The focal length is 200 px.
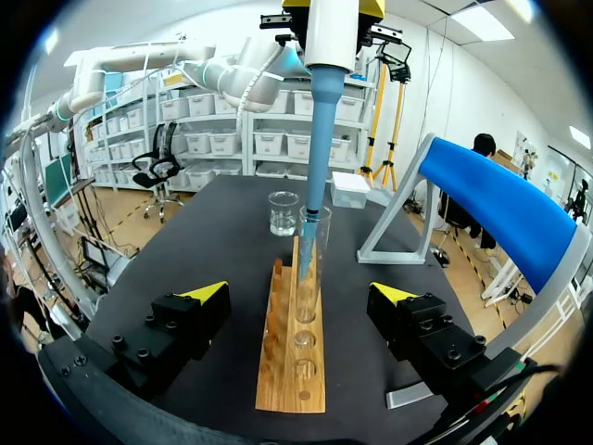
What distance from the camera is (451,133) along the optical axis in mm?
1927

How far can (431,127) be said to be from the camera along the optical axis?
1.94 meters

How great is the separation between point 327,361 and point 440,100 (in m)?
2.92

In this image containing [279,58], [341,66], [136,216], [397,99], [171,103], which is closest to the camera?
[341,66]

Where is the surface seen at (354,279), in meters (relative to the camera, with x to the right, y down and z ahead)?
(0.099, 0.116, 0.338)

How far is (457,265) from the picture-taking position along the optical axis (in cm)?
142.0

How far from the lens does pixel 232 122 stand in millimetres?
2016

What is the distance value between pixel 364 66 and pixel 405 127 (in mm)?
900

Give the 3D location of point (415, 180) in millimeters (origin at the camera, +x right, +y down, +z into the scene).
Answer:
(194, -61, 285)

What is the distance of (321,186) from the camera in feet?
0.36

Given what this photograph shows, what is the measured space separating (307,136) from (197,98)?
1.21 meters

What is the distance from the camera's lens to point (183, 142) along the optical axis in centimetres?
183.4

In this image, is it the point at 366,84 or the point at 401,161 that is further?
the point at 401,161

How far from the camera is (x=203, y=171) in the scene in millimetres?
1933

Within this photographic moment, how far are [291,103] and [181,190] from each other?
1699mm

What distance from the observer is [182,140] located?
180.9 cm

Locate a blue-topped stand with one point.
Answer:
(500, 209)

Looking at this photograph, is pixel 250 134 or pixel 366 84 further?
pixel 250 134
